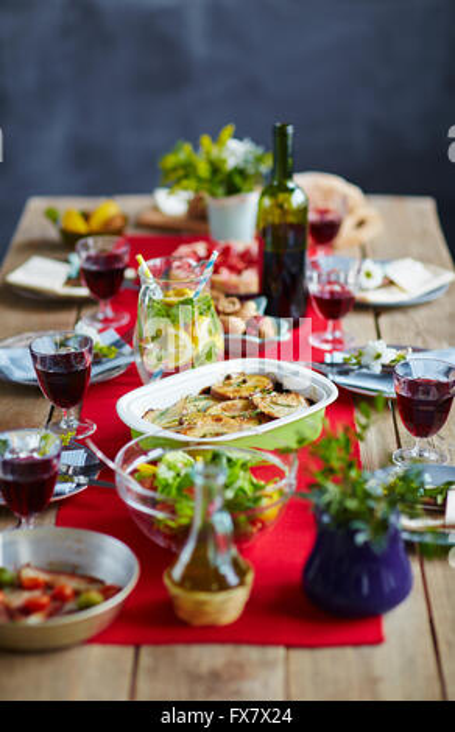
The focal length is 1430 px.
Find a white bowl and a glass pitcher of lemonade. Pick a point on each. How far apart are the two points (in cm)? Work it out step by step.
White bowl: at (217, 373), depth ≈ 208.3 cm
Glass pitcher of lemonade: at (176, 320), depth ≈ 212.9 cm
Offset across the image ≈ 9.9 cm
Depth offset = 212.9 - 208.3 = 4.6 cm
Straight-line distance = √(offset across the image² + depth offset²) = √(9.9² + 4.6²) = 10.9 cm
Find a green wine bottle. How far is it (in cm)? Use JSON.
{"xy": [284, 232], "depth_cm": 244.3}
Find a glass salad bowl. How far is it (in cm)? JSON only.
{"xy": [175, 488], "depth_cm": 172.6}
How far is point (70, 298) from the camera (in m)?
2.65
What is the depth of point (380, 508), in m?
1.59
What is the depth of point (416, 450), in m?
1.98
